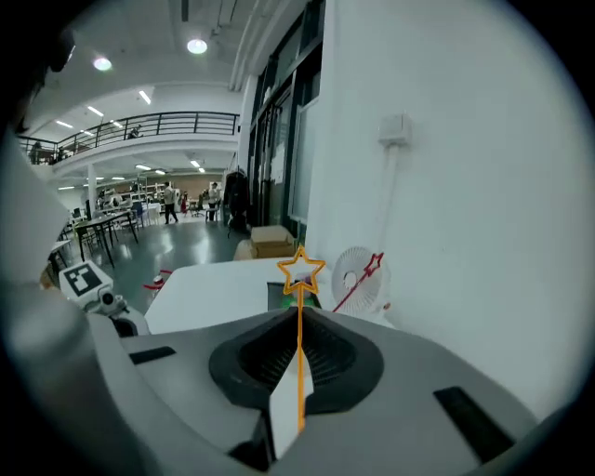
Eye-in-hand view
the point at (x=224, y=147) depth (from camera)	385.2 cm
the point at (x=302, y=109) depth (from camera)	122.4 cm
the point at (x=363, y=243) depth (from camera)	44.8 cm
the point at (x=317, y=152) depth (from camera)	57.1 cm
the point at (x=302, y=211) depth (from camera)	142.6 cm
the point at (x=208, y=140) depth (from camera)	353.8 cm
